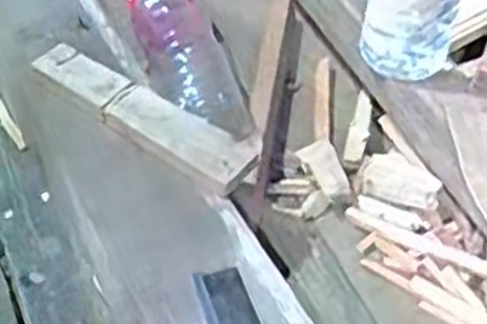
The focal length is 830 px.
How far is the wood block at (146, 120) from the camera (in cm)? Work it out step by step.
Opposite edges: (32, 64), (251, 171)
Actual span ≈ 21.7 cm
Apparent span = √((251 − 32)² + (171 − 64)²) = 244 px
Depth = focal length × actual span / apparent span = 830 × 21.7 / 244 = 73.8 cm
